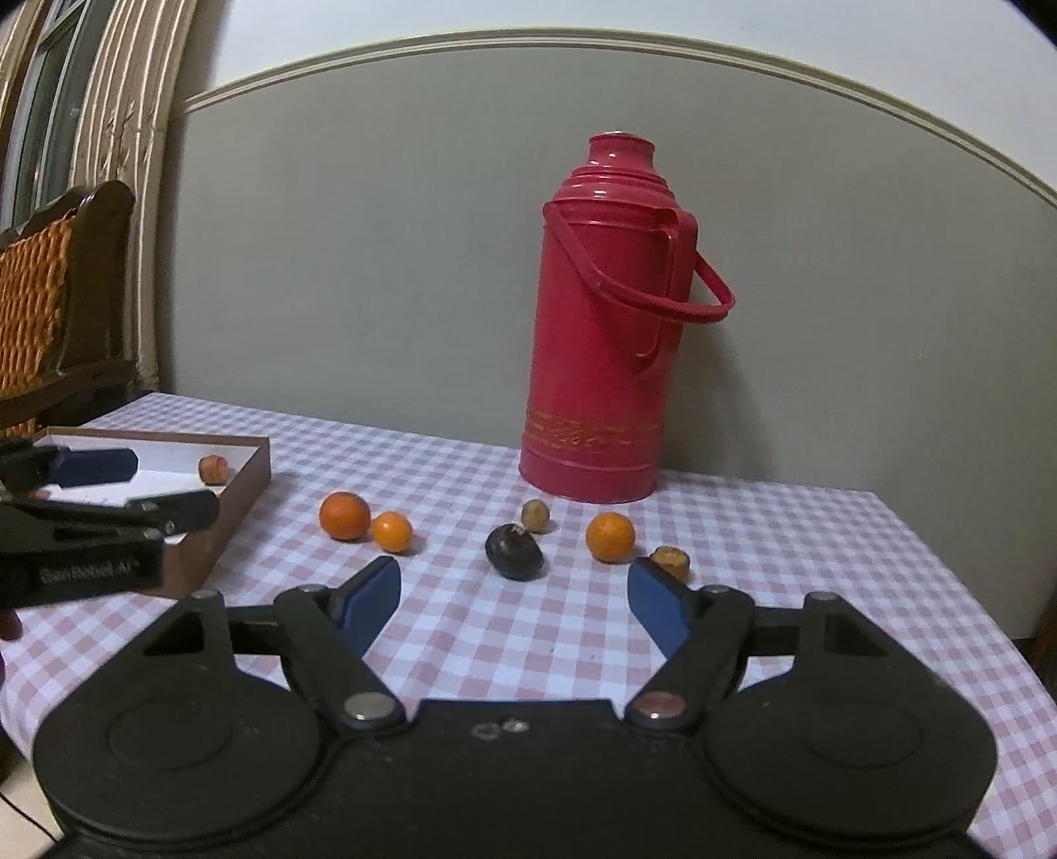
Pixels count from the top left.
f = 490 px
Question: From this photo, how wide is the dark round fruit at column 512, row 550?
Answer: About 3.6 centimeters.

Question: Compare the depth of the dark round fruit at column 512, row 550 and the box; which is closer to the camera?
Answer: The dark round fruit.

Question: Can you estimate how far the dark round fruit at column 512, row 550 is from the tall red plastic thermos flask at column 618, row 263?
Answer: About 26.2 centimeters.

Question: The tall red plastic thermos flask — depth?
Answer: About 41.1 centimeters.

